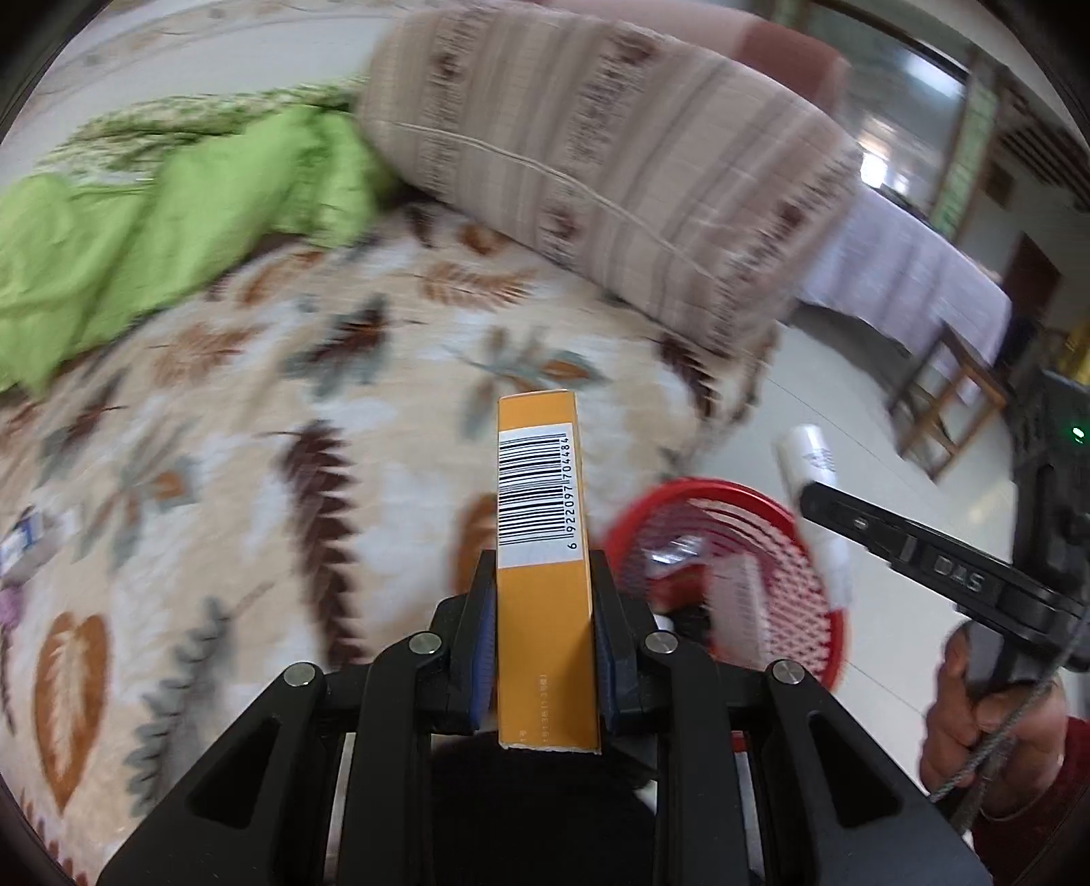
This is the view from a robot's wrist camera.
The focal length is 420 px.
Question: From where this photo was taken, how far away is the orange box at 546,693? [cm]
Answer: 9.0 cm or so.

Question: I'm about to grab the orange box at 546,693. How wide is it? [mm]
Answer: Best guess: 24 mm.

